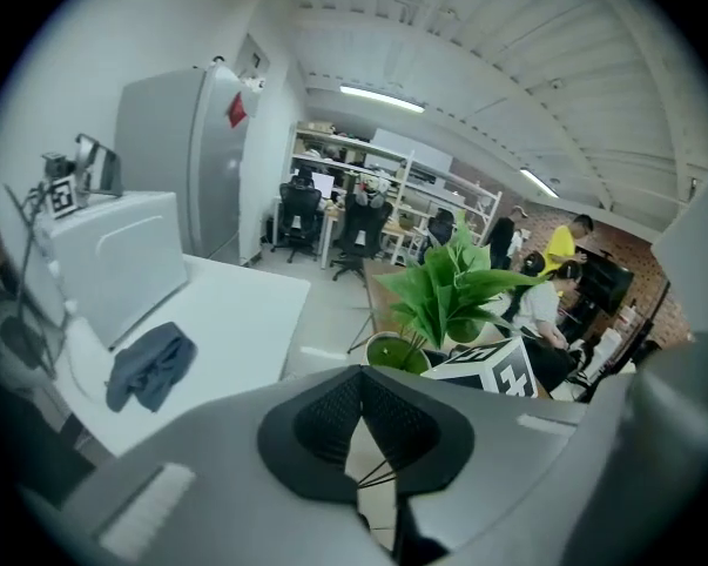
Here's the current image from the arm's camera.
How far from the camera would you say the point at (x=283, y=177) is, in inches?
95.5 inches

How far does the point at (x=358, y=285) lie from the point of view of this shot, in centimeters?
213.7 centimeters

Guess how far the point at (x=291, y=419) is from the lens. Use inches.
2.1 inches

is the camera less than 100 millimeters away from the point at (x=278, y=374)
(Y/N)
N

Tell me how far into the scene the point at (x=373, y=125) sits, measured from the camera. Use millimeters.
2564 millimeters

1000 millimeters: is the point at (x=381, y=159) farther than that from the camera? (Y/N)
Y

